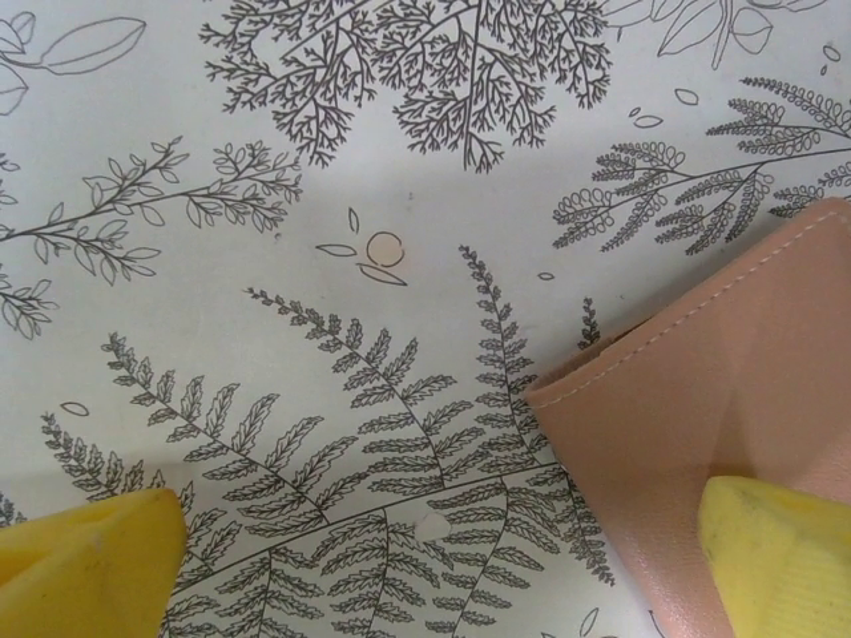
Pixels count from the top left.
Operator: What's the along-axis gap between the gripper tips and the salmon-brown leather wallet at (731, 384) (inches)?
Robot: 0.5 in
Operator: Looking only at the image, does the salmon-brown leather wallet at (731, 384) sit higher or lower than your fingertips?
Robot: Higher
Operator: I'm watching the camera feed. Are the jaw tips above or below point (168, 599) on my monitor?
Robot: Above
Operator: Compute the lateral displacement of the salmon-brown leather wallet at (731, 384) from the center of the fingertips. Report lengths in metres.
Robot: Right: 0.055 m
